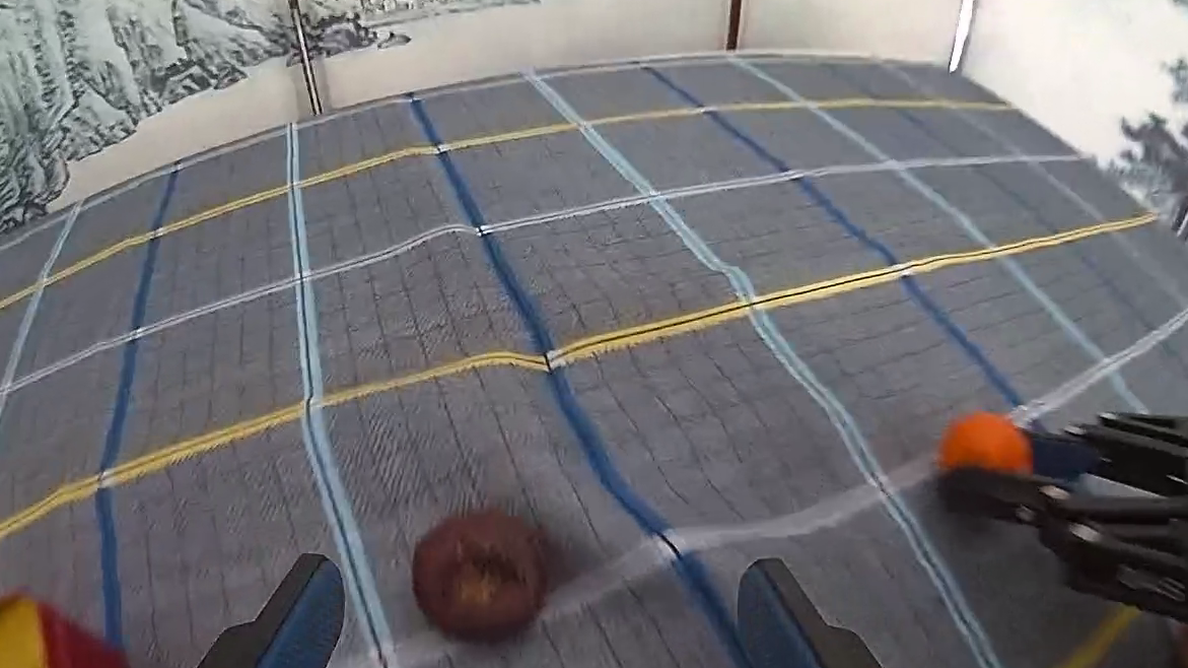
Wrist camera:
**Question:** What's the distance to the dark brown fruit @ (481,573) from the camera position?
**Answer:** About 177 mm

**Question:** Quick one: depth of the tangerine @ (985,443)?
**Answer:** About 190 mm

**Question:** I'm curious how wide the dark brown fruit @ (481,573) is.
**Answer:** About 42 mm

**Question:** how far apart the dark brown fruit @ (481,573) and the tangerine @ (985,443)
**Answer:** About 188 mm

